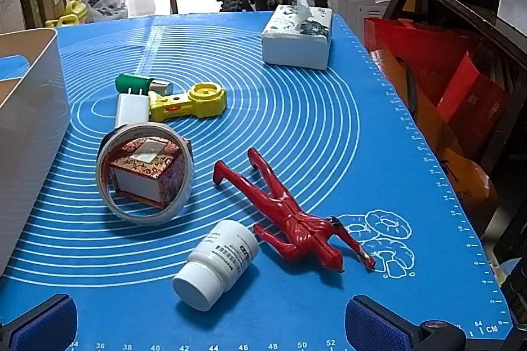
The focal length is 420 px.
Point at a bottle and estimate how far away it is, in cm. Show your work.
Location: (216, 262)
Opposite edges: (185, 302), (246, 227)
Apparent size = sqrt((246 - 185)**2 + (302 - 227)**2) = 97 px
Actual size ~ 6.8 cm
Depth = focal length * actual size / apparent size = 420 * 6.8 / 97 = 29.4 cm
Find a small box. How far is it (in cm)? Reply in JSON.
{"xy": [146, 172], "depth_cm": 35.0}
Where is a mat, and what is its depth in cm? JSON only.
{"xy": [417, 156], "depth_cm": 40.7}
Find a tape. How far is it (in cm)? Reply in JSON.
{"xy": [143, 212], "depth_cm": 36.9}
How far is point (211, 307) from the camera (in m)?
0.277
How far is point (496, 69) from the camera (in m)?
0.843
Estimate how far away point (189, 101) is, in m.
0.467
